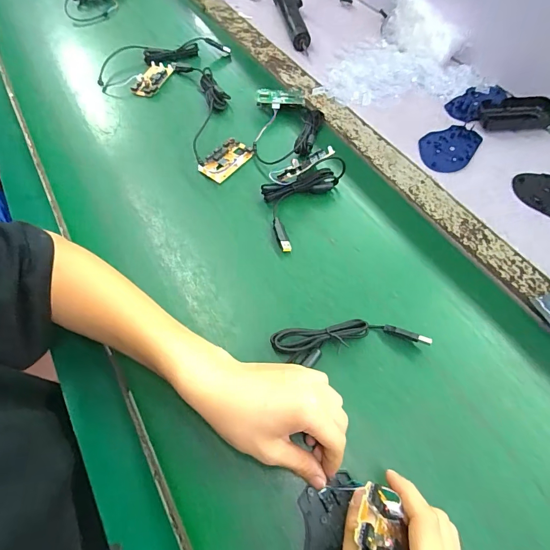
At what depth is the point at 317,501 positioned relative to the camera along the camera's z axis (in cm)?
30.4

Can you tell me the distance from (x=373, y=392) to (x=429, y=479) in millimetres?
85

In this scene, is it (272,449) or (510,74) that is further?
(510,74)

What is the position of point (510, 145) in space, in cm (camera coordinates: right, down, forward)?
(35.7, -19.6, 53.4)

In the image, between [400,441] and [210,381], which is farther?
[400,441]

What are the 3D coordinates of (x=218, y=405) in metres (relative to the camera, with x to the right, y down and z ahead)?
(-0.045, 0.104, 0.281)

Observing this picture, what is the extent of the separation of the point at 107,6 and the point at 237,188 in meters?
0.647

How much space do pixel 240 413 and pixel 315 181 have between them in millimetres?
317

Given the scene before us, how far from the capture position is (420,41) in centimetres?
62.1

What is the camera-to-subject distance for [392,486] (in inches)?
10.68

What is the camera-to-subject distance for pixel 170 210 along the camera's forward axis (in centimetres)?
47.9

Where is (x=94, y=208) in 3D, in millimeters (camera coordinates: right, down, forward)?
(-255, -94, 498)

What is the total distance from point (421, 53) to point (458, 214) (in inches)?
13.84

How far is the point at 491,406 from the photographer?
0.339m

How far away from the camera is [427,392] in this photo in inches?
13.84

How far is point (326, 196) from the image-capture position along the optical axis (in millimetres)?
477

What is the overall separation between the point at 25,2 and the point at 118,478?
3.682ft

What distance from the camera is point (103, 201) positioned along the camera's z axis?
19.90 inches

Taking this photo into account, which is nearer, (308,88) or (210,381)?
(210,381)

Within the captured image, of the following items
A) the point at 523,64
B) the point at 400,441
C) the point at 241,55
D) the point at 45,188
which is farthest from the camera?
the point at 523,64

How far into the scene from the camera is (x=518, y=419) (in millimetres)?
332

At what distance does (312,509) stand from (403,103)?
592mm

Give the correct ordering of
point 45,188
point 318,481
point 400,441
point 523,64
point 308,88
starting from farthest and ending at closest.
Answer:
point 523,64 > point 308,88 > point 45,188 > point 400,441 > point 318,481
